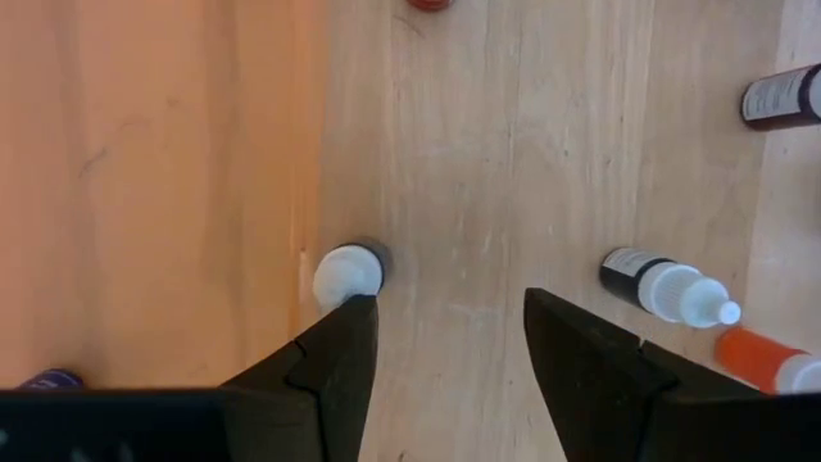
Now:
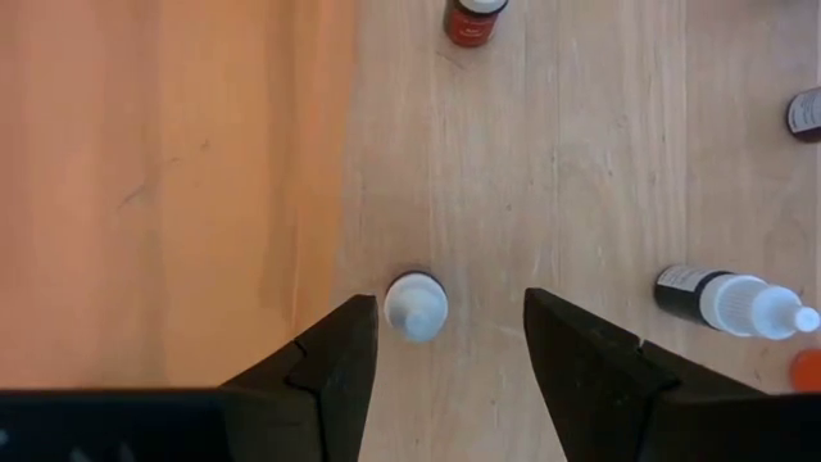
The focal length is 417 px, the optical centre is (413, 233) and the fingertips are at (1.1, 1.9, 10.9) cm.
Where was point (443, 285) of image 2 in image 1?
[392, 261]
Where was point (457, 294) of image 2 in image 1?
[407, 270]
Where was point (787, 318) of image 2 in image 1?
[712, 311]
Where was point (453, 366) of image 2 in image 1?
[401, 341]
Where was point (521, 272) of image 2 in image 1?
[472, 250]
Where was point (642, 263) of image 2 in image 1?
[590, 244]
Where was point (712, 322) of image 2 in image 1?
[647, 307]
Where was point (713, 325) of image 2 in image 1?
[648, 309]
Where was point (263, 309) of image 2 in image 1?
[206, 287]
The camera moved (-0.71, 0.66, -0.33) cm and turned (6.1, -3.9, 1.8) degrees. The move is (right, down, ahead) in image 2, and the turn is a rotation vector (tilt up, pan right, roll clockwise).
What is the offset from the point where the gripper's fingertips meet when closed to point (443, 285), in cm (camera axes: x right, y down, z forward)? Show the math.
Same point in image 1: (392, 261)
Lens distortion: small
Corrected for the turn = (392, 261) rotated by (-6.1, 3.9, -1.8) degrees = (422, 306)
Disparity in x = 422 - 443 = -21 px
Pixels from centre = 422 - 413 = 9 px
Depth = (focal length · move right - pixels from centre · move ahead) / disparity = (417 · (-0.71) - 9 · (-0.33)) / (-21) = (-296.07 - (-2.97)) / (-21) = -293.1 / (-21) = 14.0 cm
Right of the camera = (x - centre x) · depth / focal length = (443 - 413) · 14.0 / 417 = 1.0 cm
Down from the camera = (y - centre y) · depth / focal length = (285 - 233) · 14.0 / 417 = 1.7 cm
Offset = (right, down, depth) - fingertips = (1.0, 1.7, 14.0) - (1.1, 1.9, 10.9) = (-0.1, -0.2, 3.1) cm
Between the fingers? no
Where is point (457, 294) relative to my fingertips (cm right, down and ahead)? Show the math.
Same point in image 1: (407, 270)
Lens distortion: small
Corrected for the turn = (407, 270) rotated by (-6.1, 3.9, -1.8) degrees = (437, 315)
Disparity in y = 315 - 294 = 21 px
Pixels from centre = 315 - 233 = 82 px
Depth = (focal length · move down - pixels from centre · move ahead) / disparity = (417 · 0.66 - 82 · (-0.33)) / 21 = (275.22 - (-27.06)) / 21 = 302.28 / 21 = 14.4 cm
Right of the camera = (x - centre x) · depth / focal length = (457 - 413) · 14.4 / 417 = 1.5 cm
Down from the camera = (y - centre y) · depth / focal length = (294 - 233) · 14.4 / 417 = 2.1 cm
Offset = (right, down, depth) - fingertips = (1.5, 2.1, 14.4) - (1.1, 1.9, 10.9) = (0.4, 0.2, 3.5) cm
Between the fingers? no
